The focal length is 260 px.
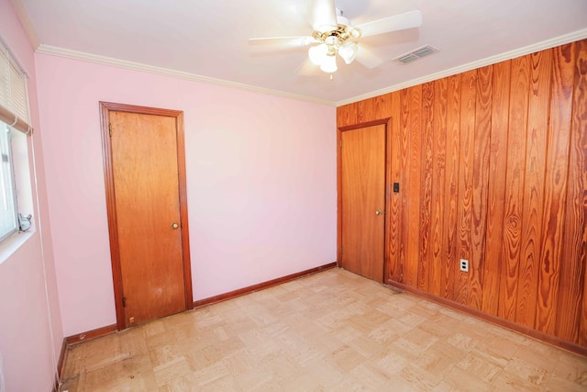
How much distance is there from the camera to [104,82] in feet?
7.34

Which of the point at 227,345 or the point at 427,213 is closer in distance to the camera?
the point at 227,345

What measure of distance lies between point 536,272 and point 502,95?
154cm

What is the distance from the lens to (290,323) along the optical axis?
8.35ft

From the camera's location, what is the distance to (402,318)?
8.51ft

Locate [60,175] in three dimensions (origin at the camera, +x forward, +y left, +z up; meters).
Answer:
(2.12, 1.88, 0.16)

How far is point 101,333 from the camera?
2.33m

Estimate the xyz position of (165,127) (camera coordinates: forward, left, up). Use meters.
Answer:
(2.54, 1.23, 0.66)

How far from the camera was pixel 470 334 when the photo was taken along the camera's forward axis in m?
2.31

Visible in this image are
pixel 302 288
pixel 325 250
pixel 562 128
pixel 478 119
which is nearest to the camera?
pixel 562 128

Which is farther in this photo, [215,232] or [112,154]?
[215,232]

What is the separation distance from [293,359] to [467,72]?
299 cm

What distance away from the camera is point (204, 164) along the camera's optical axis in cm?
278

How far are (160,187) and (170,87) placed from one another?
970 mm

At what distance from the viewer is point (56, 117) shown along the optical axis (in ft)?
6.84

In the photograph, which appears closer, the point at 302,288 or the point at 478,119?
the point at 478,119

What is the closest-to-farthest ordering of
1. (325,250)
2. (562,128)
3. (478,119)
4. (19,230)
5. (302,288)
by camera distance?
(19,230)
(562,128)
(478,119)
(302,288)
(325,250)

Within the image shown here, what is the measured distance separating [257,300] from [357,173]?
2.09 meters

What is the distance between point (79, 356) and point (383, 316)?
265 centimetres

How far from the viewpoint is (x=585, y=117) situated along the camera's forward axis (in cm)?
195

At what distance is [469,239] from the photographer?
2.61 m

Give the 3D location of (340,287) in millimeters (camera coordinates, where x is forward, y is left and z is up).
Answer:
(3307, -592, -1149)

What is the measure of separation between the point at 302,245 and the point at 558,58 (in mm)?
3059
